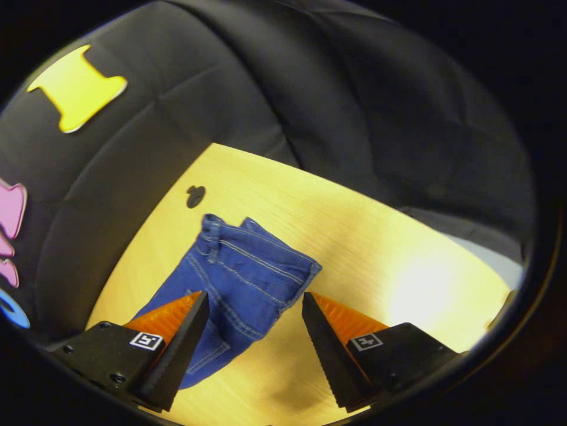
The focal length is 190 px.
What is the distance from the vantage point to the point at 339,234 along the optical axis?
0.201m

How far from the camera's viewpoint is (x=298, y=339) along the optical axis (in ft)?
0.477

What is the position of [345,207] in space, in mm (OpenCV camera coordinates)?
(75, -8, 217)

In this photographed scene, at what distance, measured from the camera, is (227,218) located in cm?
29.1

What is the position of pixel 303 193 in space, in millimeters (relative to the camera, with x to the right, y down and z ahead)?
(27, -29, 255)

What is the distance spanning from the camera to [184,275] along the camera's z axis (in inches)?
9.59

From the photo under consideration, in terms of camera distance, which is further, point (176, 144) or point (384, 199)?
point (384, 199)

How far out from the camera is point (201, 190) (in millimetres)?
369

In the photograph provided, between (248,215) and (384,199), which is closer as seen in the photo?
(248,215)

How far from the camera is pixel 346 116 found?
1.436ft

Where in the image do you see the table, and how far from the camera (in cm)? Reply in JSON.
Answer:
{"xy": [374, 248], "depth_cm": 17.7}

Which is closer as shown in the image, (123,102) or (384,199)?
(123,102)

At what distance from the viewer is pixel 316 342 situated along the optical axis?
92 millimetres

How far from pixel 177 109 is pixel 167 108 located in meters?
0.026

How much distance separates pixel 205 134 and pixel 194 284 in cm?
40.8

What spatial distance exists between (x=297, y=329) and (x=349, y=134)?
54.4 centimetres

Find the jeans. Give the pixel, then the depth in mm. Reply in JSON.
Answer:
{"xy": [238, 284], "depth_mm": 204}

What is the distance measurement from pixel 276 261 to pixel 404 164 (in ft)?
1.693

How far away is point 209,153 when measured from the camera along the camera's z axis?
1.487 feet
